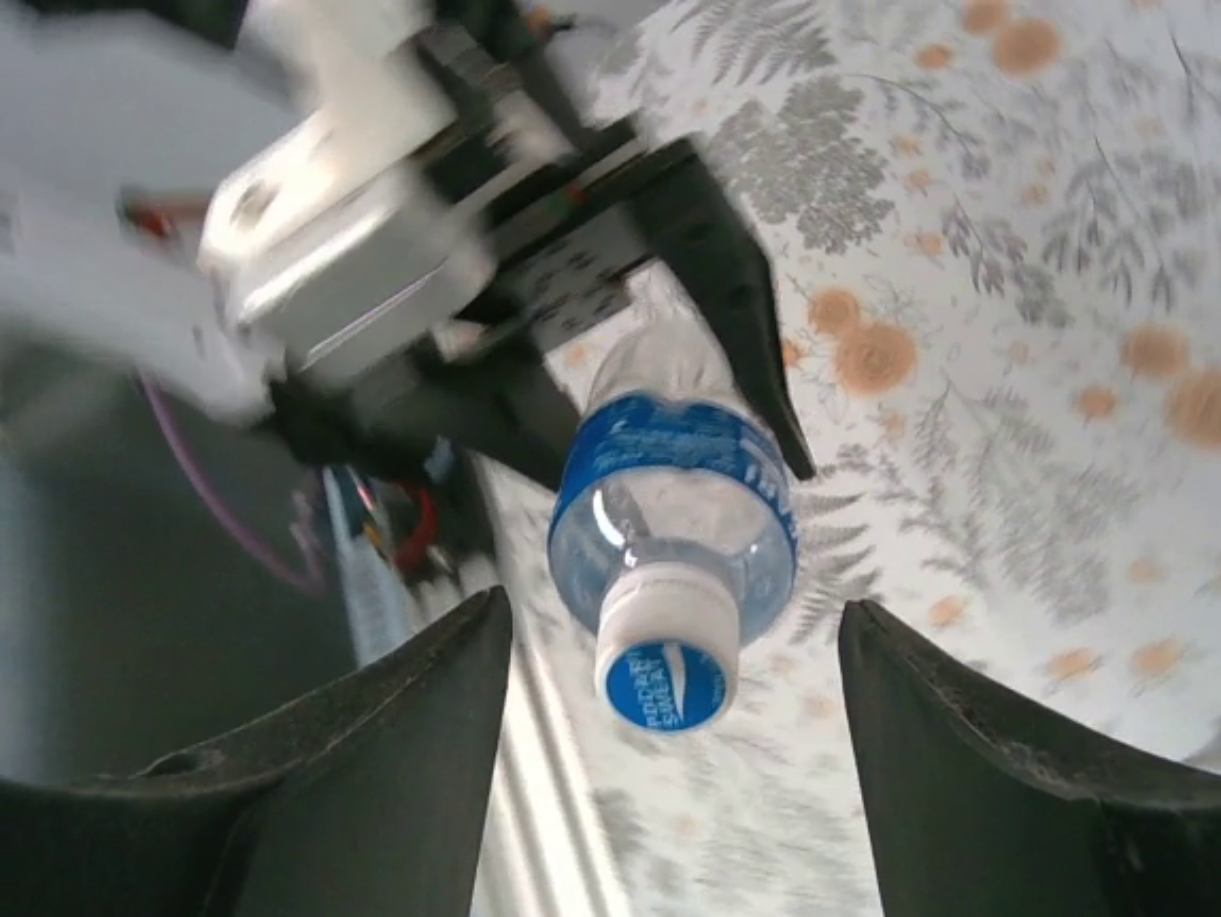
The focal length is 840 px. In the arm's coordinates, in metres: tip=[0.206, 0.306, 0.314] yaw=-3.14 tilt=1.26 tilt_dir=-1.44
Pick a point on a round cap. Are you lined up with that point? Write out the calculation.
Round cap: pixel (668, 637)
Where the gripper would land, going straight down: (715, 638)
Gap right in the picture ~ -0.008 m
Gap up in the picture ~ 0.000 m
Picture right, in the arm's axes = (cos(yaw), sin(yaw)) = (cos(-3.14), sin(-3.14)) = (-1.000, -0.002)
Picture up, in the arm's axes = (-sin(yaw), cos(yaw)) = (0.002, -1.000)
Move = gap right * picture right + gap up * picture up = -0.008 * (-1.000, -0.002) + 0.000 * (0.002, -1.000) = (0.008, 0.000) m
New position = tip + move = (0.206, 0.306) + (0.008, 0.000) = (0.214, 0.306) m
Length of the move = sqrt(0.008**2 + 0.000**2) = 0.008 m
Lined up (within 0.02 m)? 0.008 < 0.02, so yes
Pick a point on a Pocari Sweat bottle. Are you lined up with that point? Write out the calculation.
Pocari Sweat bottle: pixel (673, 543)
Where the gripper would land, going straight down: (715, 638)
Gap right in the picture ~ -0.014 m
Gap up in the picture ~ 0.025 m
Picture right, in the arm's axes = (cos(yaw), sin(yaw)) = (cos(-3.14), sin(-3.14)) = (-1.000, -0.002)
Picture up, in the arm's axes = (-sin(yaw), cos(yaw)) = (0.002, -1.000)
Move = gap right * picture right + gap up * picture up = -0.014 * (-1.000, -0.002) + 0.025 * (0.002, -1.000) = (0.014, -0.025) m
New position = tip + move = (0.206, 0.306) + (0.014, -0.025) = (0.220, 0.281) m
Length of the move = sqrt(0.014**2 + (-0.025)**2) = 0.029 m
Lined up (within 0.02 m)? 0.029 >= 0.02, so no
